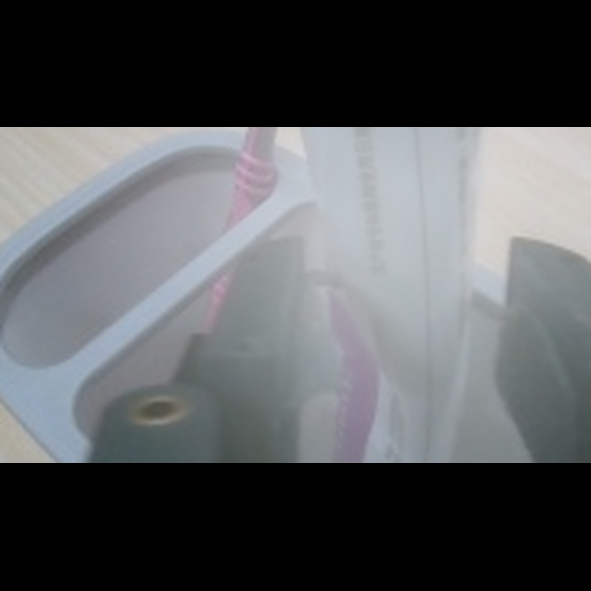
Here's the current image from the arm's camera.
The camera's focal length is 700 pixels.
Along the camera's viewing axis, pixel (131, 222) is 16.0 cm out.
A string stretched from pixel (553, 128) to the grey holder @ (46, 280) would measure 24.8 cm.
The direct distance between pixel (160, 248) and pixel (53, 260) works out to 2.6 cm.
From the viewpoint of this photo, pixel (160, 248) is 16.8 cm away.
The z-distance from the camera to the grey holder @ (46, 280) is 15.1 cm.
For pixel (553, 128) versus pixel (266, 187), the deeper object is pixel (553, 128).
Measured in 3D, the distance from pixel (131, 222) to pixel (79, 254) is 1.3 cm.
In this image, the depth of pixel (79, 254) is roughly 15.5 cm.
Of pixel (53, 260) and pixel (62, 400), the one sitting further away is pixel (53, 260).
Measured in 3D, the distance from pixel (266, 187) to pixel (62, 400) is 5.8 cm.
